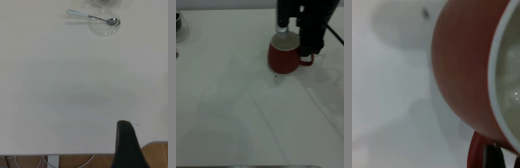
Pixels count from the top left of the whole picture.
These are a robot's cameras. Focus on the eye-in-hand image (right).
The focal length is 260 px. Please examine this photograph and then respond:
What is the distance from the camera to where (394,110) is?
0.534ft

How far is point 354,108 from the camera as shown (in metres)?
0.159

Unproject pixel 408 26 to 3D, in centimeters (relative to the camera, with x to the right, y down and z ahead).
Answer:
(-1.6, -3.4, 15.3)

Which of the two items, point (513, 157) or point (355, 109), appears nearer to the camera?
point (355, 109)

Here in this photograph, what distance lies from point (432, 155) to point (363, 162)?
45 millimetres

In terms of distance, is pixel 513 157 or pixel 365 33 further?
pixel 513 157

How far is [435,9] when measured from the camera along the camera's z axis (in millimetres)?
153

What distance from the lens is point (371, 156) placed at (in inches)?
6.58

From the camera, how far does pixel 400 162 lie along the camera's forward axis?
0.171m

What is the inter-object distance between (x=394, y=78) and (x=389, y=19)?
0.113 feet

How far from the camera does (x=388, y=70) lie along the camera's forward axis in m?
0.157

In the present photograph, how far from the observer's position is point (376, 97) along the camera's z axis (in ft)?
0.522

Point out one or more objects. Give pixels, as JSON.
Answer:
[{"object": "red cup", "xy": [470, 72]}]

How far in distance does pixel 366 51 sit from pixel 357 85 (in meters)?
0.021

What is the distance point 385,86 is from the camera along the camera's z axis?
0.521ft

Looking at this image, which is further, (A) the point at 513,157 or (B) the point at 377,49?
(A) the point at 513,157

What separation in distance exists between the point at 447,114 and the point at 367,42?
0.220ft

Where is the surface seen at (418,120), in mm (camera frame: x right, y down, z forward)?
(-11, 24, 167)
